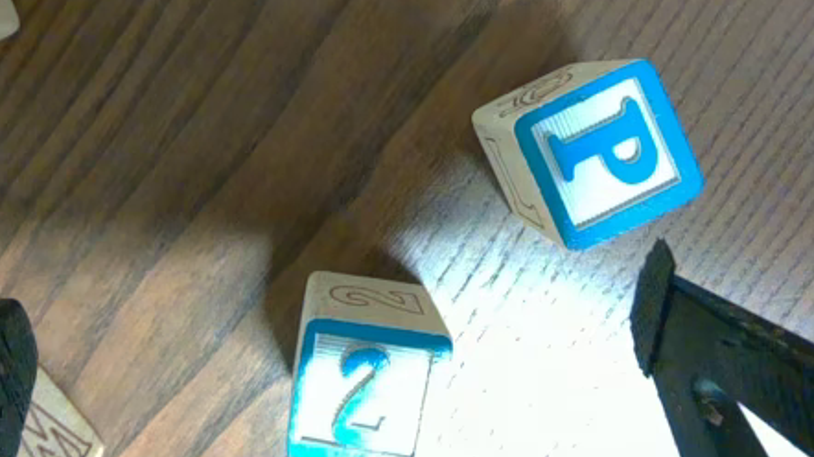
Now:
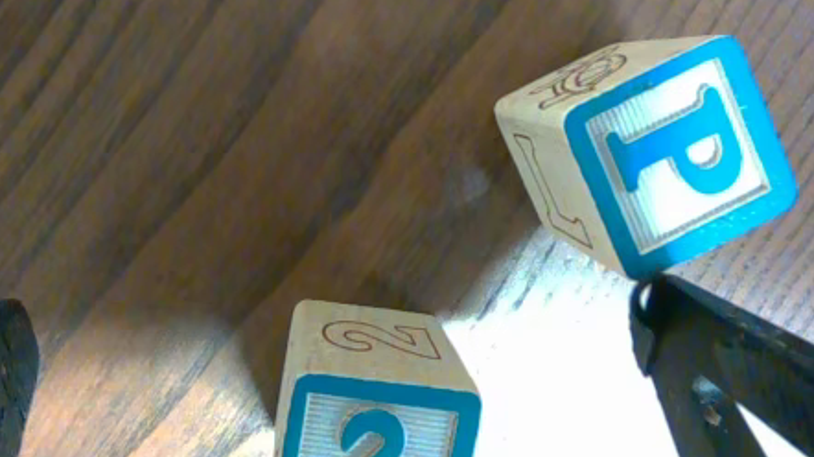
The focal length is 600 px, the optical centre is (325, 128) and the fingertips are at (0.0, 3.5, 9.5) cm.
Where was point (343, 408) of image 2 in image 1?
[344, 347]
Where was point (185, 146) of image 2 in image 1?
[220, 145]
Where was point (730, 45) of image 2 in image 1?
[646, 66]
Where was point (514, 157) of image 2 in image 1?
[487, 155]
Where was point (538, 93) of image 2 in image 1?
[503, 104]
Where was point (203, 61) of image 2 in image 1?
[235, 77]
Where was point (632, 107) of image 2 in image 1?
[569, 115]
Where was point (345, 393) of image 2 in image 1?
[345, 334]
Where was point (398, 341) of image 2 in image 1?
[391, 301]
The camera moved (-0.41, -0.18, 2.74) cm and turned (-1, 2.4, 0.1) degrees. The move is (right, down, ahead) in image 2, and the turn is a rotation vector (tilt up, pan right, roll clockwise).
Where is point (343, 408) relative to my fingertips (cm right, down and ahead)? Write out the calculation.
Match in image 1: (344, 347)
Lens distortion: small
With the camera's turn undone = (344, 347) rotated by (1, -2.4, -0.1) degrees = (319, 335)
Shift in y = 335 − 408 = -73 px
Pixels from centre = 335 − 128 = 207 px
Depth = (focal length × move down − pixels from centre × move ahead) / shift = (600 × (-0.18) − 207 × 2.74) / (-73) = (-108 − 567.18) / (-73) = -675.18 / (-73) = 9.2 cm
Right of the camera = (x − centre x) × depth / focal length = (343 − 325) × 9.2 / 600 = 0.3 cm
Down from the camera = (y − centre y) × depth / focal length = (408 − 128) × 9.2 / 600 = 4.3 cm
From the fingertips = (right, down, depth) − fingertips = (0.3, 4.3, 9.2) − (0.0, 3.5, 9.5) = (0.3, 0.8, -0.3) cm
Is that point where the fingertips would close? yes
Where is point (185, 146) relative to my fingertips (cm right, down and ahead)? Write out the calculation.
Match in image 1: (220, 145)
Lens distortion: small
With the camera's turn undone = (220, 145) rotated by (1, -2.4, -0.1) degrees = (194, 135)
Shift in y = 135 − 146 = -11 px
Pixels from centre = 135 − 128 = 7 px
Depth = (focal length × move down − pixels from centre × move ahead) / shift = (600 × (-0.18) − 7 × 2.74) / (-11) = (-108 − 19.18) / (-11) = -127.18 / (-11) = 11.6 cm
Right of the camera = (x − centre x) × depth / focal length = (185 − 325) × 11.6 / 600 = -2.7 cm
Down from the camera = (y − centre y) × depth / focal length = (146 − 128) × 11.6 / 600 = 0.3 cm
From the fingertips = (right, down, depth) − fingertips = (-2.7, 0.3, 11.6) − (0.0, 3.5, 9.5) = (-2.7, -3.2, 2.1) cm
Is that point where the fingertips would close? no
